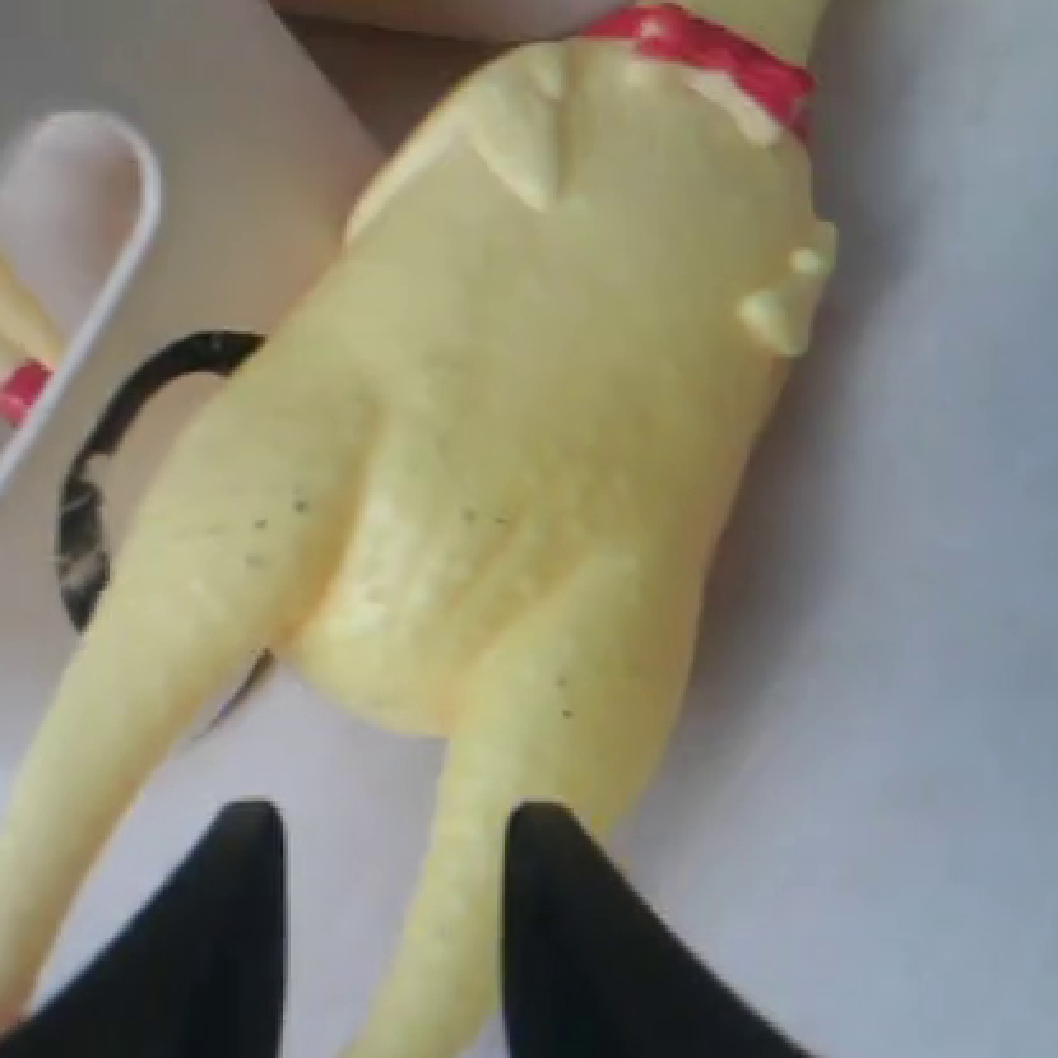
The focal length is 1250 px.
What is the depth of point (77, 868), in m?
0.163
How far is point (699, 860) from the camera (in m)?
0.213
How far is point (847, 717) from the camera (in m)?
0.208
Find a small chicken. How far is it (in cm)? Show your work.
Location: (452, 498)
Endpoints: (157, 480), (672, 726)
Apparent span = √((672 - 157)² + (726 - 480)²) = 571 px
Actual span ≈ 8.4 cm
Depth = focal length · actual span / apparent span = 1250 · 8.4 / 571 = 18.4 cm
